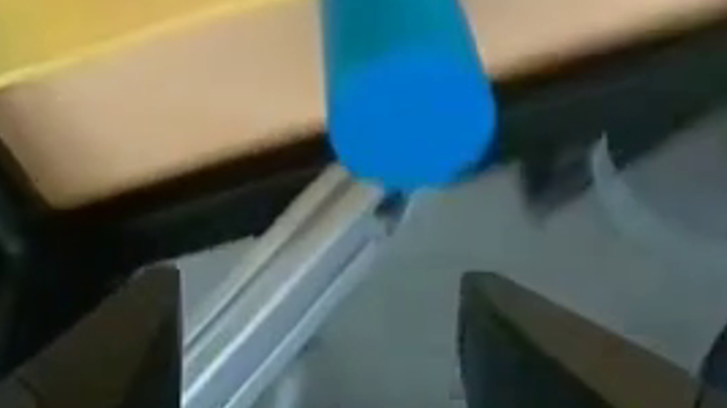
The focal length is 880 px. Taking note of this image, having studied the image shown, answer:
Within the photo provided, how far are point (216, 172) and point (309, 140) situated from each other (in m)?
0.028

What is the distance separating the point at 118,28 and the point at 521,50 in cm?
12.1

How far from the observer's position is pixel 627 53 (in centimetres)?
23.2

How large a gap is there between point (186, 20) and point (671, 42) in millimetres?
141

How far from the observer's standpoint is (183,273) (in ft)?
0.842

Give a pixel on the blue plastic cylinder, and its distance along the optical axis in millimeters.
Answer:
(401, 69), 153 millimeters

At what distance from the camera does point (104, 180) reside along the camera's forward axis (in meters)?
0.246

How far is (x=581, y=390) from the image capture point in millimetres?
78

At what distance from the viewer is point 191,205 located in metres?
0.248

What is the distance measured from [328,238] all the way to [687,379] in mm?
150

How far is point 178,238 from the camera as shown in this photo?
0.253 metres

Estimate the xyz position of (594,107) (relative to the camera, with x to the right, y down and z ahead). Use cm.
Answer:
(5.8, -2.5, 23.6)

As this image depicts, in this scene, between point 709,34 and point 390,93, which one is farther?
point 709,34

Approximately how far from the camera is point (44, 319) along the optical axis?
0.748 feet

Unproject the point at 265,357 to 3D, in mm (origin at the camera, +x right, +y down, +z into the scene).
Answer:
(-25, 38, 217)

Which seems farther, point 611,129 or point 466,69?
point 611,129

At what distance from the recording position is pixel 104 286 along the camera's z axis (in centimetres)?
25.9
